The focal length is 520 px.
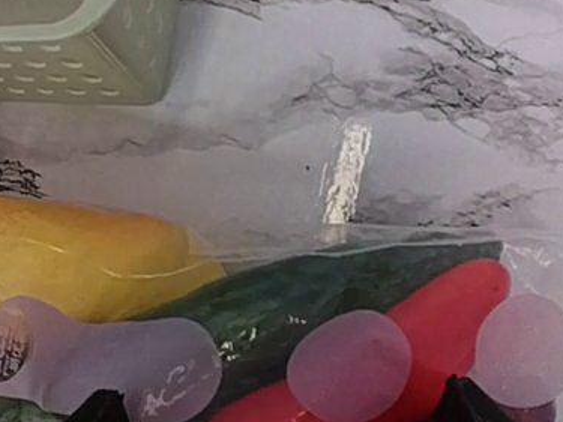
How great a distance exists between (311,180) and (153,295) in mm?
79

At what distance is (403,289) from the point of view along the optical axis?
0.395 feet

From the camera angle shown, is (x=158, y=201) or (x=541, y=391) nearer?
(x=541, y=391)

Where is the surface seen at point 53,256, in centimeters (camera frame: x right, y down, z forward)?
(-6.7, 1.4, 14.2)

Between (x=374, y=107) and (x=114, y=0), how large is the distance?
0.111m

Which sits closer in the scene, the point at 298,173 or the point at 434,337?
the point at 434,337

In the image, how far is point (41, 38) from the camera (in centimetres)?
12.4

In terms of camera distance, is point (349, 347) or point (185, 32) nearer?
point (349, 347)

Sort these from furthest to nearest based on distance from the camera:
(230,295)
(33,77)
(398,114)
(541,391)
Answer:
(398,114) > (33,77) > (230,295) > (541,391)

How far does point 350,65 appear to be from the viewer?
0.661 feet

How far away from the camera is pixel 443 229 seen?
0.621 feet

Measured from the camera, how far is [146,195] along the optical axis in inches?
7.94

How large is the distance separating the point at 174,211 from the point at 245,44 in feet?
0.245

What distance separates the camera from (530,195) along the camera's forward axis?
0.614ft

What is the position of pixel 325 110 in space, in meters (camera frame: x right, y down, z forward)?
(0.017, -0.039, 0.200)

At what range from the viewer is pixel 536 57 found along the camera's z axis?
0.638 feet

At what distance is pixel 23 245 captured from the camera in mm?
143

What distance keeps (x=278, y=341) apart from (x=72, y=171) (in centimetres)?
13.3

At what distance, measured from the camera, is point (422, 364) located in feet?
0.352

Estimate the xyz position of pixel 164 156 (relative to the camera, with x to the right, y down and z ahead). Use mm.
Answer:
(-47, -21, 203)

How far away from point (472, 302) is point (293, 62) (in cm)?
12.8

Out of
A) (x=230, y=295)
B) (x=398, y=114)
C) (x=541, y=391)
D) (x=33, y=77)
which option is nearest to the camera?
(x=541, y=391)

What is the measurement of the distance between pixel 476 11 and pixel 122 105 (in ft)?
0.517
